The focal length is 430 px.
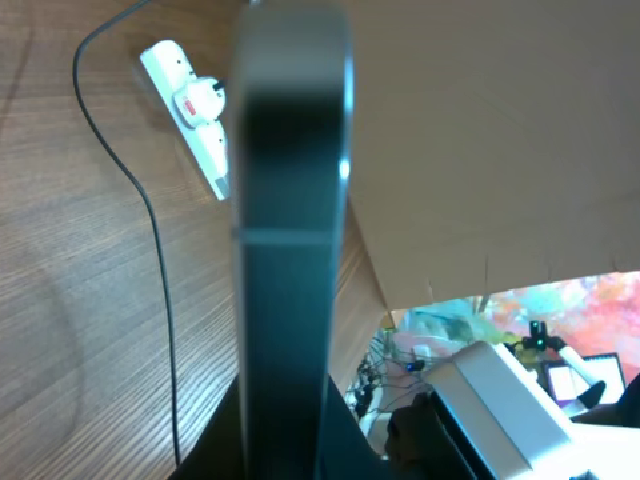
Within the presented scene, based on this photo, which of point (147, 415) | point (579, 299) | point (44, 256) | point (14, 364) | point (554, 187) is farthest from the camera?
point (579, 299)

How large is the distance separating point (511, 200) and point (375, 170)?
0.852ft

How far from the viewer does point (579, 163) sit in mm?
764

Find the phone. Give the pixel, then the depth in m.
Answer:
(288, 240), 0.049 m

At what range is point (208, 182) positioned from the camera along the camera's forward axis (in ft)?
1.837

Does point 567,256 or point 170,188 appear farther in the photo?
point 567,256

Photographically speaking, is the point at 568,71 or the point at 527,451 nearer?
the point at 527,451

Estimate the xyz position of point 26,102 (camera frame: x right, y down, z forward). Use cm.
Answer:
(-26.4, -12.4, 36.4)

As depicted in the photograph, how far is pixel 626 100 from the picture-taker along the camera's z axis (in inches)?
27.79

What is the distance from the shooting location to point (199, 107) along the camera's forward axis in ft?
1.635

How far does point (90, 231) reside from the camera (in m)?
0.393

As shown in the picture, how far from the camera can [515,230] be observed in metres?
0.848

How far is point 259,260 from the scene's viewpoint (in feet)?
0.164

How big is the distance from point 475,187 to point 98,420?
73.0 centimetres

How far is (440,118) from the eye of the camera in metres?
0.812

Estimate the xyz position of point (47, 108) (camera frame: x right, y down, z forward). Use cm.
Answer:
(-25.5, -12.3, 38.1)

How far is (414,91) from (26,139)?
2.138ft

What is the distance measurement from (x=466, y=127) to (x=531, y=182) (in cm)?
15.1

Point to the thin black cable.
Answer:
(163, 267)
